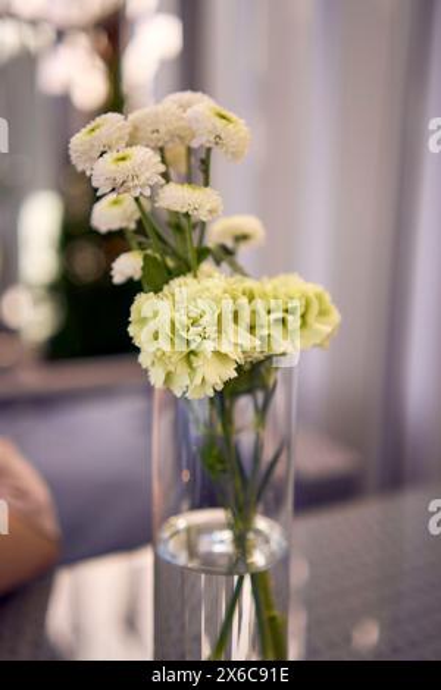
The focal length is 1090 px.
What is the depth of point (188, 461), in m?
0.59
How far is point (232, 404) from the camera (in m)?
0.58
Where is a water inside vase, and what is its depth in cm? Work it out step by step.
Location: (219, 543)
Edge pixels: (158, 539), (285, 548)
Size in the image = √((285 - 158)² + (548 - 539)²) = 127 px
Physical size ≈ 7.0 cm
Distance from the camera = focal length × physical size / size in the image = 1090 × 7.0 / 127 = 60.1 cm
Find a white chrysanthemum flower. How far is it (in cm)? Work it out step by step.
Location: (128, 172)
Edge pixels: (91, 176), (163, 168)
Size in the image = √((163 - 91)² + (176 - 168)²) = 72 px
Physical size ≈ 3.5 cm
Distance from the camera = focal length × physical size / size in the image = 1090 × 3.5 / 72 = 53.0 cm
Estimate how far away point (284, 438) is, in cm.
60.4
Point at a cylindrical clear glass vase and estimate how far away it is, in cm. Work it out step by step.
Location: (222, 521)
Edge pixels: (213, 656), (231, 386)
Size in the image = √((231 - 213)² + (656 - 386)²) = 271 px
Physical size ≈ 14.7 cm
Distance from the camera = focal length × physical size / size in the image = 1090 × 14.7 / 271 = 59.1 cm
